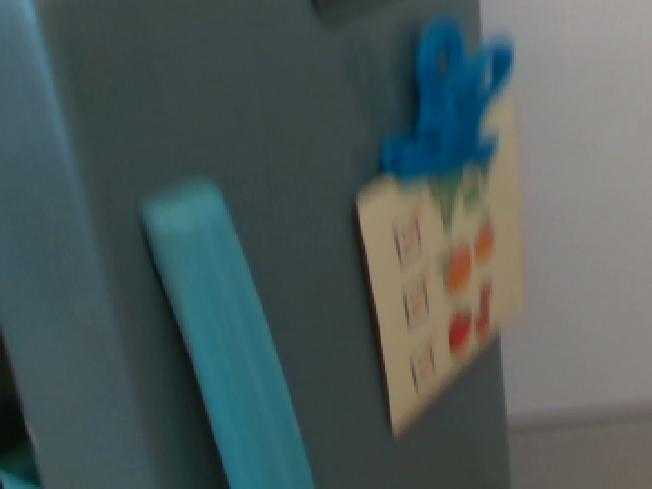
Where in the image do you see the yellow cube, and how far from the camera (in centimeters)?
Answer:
This image doesn't seem to have a yellow cube in it.
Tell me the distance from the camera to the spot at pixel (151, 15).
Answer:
Estimated at 22 cm.
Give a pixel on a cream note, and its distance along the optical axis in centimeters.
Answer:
(445, 286), 32 cm
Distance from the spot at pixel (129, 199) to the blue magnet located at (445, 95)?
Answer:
They're about 11 cm apart.
